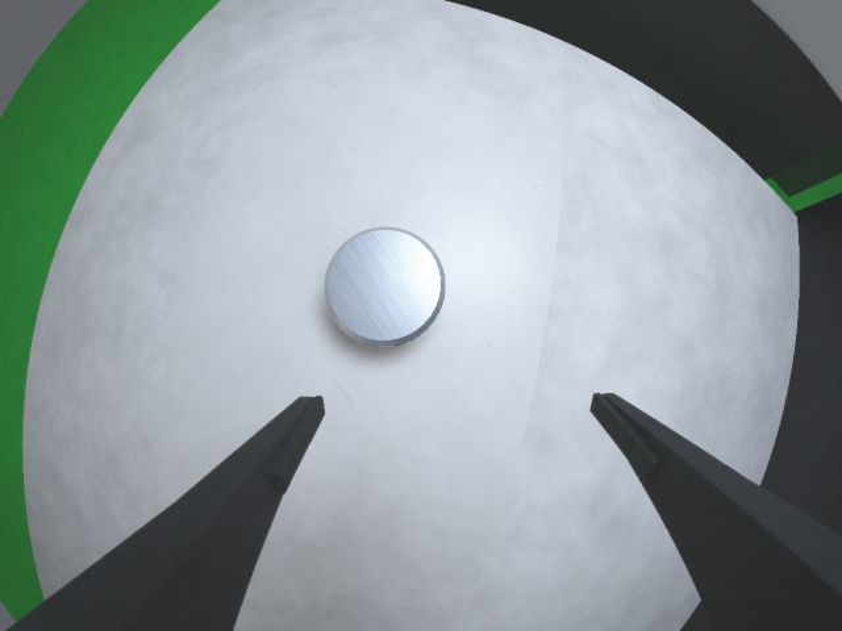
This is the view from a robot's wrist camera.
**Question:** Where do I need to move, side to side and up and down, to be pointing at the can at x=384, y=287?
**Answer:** 3.9 cm to the left, 0.9 cm up.

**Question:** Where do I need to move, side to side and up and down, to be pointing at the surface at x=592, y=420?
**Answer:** 13.2 cm to the right, 10.4 cm down.

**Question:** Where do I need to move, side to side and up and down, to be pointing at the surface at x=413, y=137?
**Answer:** 2.3 cm to the left, 13.3 cm up.

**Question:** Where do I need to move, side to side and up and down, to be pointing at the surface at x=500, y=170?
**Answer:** 5.4 cm to the right, 10.2 cm up.

